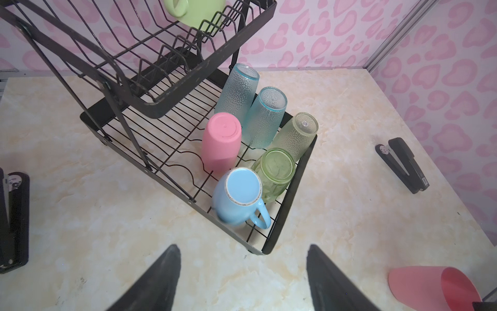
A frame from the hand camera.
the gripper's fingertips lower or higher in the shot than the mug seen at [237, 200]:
lower
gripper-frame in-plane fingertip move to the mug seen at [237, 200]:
left 0.2 inches, then down 3.0 inches
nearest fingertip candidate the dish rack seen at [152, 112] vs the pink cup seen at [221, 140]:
the dish rack
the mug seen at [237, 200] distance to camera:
9.7 inches
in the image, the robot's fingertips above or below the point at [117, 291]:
above
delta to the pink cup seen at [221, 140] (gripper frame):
left 1.2 inches, then down 0.8 inches, then forward 8.0 inches
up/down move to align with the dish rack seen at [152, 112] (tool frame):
up 2.0 inches
